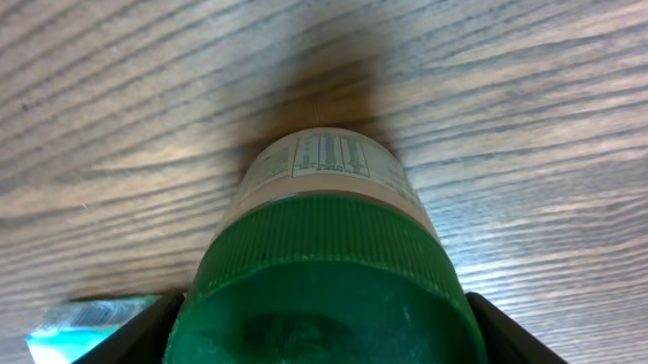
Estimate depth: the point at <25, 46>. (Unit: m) 0.132 m
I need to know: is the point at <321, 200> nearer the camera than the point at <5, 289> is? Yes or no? yes
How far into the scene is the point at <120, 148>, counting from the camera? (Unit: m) 0.146 m
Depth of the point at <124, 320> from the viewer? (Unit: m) 0.157 m
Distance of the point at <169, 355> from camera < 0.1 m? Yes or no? yes
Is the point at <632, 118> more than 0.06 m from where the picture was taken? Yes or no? yes
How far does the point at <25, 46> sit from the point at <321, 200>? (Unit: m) 0.131 m
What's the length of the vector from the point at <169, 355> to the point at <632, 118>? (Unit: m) 0.164 m
